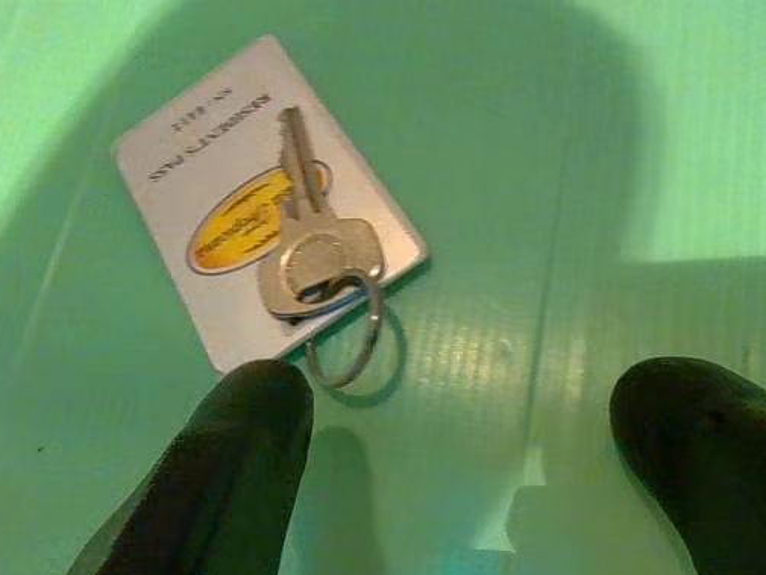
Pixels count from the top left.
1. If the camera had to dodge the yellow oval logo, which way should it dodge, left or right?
Right
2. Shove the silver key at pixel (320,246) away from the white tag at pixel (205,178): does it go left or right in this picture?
Right
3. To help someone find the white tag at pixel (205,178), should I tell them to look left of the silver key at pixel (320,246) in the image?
Yes
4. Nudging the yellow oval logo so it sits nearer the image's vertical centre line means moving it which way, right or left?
Right
